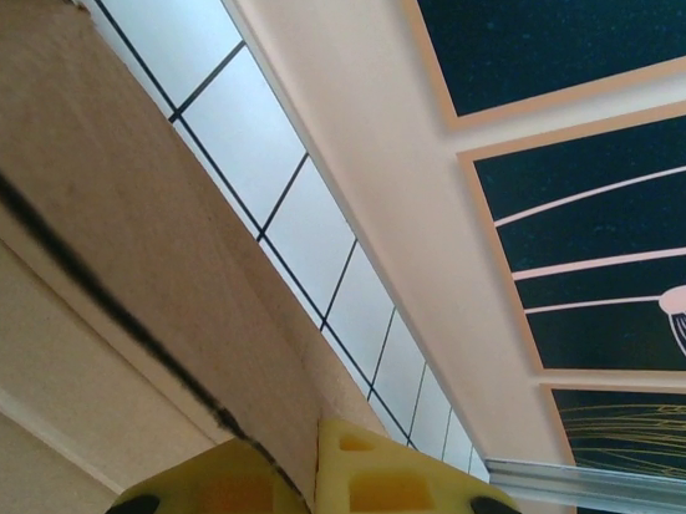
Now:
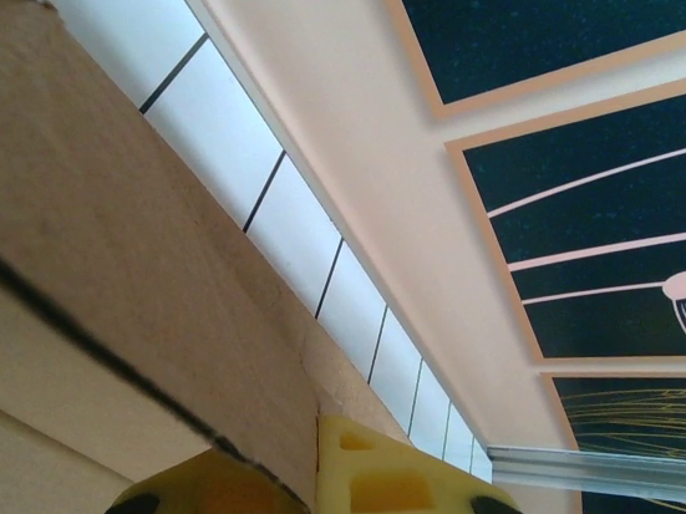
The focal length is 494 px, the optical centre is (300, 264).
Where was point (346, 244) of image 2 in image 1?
[359, 245]
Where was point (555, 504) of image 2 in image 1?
out of view
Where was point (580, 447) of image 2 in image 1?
[577, 462]
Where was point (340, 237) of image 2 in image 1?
[354, 237]
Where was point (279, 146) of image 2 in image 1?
[302, 148]
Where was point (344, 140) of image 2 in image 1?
[363, 146]
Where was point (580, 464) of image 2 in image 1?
[577, 480]
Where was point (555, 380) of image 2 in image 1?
[555, 391]
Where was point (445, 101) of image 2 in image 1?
[459, 114]
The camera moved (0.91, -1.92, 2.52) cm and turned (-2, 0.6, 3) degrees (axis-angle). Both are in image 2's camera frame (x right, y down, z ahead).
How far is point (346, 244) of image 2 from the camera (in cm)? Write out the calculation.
In image 1: (359, 245)
Lens distortion: small
With the camera's turn undone = (359, 245) rotated by (2, -0.6, -3) degrees = (352, 225)
Disparity in y = 225 - 244 = -19 px
Pixels from centre = 225 - 264 = -39 px
Depth = (focal length * move down - pixels from centre * move ahead) / disparity = (494 * (-1.92) - (-39) * 2.52) / (-19) = (-948.48 - (-98.28)) / (-19) = -850.2 / (-19) = 44.7 cm
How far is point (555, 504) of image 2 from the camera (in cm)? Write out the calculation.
In image 1: out of view, so can't triangulate
Estimated depth ~ 70.9 cm
